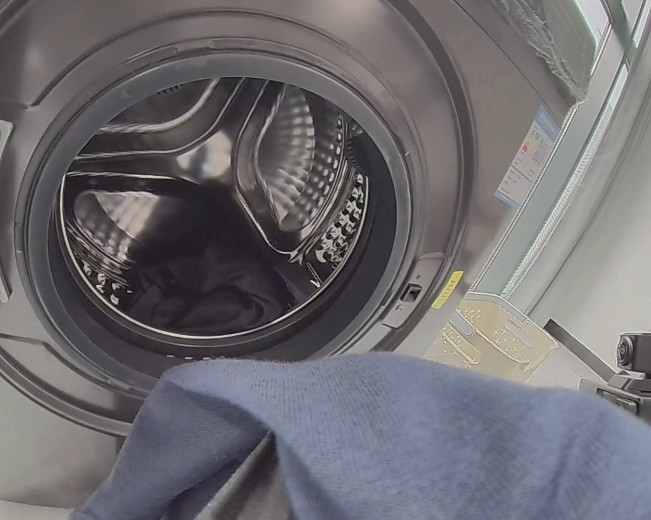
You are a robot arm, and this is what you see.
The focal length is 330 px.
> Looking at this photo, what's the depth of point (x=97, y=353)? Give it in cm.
Around 24.3 cm.
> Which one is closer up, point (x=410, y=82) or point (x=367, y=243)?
Point (x=410, y=82) sits closer.
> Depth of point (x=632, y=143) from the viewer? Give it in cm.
Approximately 150.3 cm.
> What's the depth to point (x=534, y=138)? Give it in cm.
31.4 cm or so.
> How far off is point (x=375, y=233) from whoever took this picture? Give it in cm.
Approximately 33.3 cm.
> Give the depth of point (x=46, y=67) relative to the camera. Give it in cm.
Maybe 13.2 cm.
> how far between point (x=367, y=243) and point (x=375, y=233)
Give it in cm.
About 1.8 cm, straight-line.
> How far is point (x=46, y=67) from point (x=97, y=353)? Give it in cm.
It comes to 21.8 cm.
